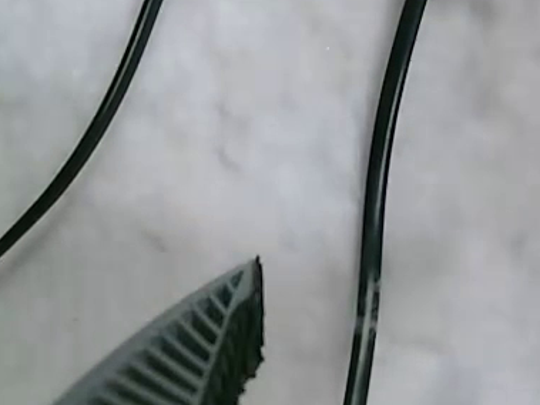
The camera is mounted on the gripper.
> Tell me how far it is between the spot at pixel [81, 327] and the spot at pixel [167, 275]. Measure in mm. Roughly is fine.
26 mm
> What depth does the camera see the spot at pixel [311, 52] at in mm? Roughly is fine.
154 mm
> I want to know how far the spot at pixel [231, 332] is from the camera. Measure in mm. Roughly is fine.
109 mm
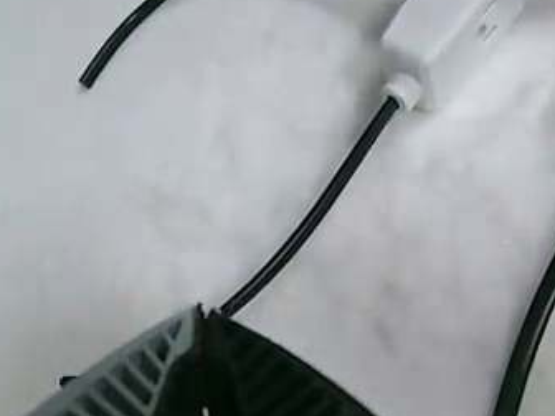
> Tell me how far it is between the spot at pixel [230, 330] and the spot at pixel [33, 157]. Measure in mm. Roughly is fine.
137 mm
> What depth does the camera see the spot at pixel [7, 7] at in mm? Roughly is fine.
272 mm
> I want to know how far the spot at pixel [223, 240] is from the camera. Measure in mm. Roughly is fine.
209 mm
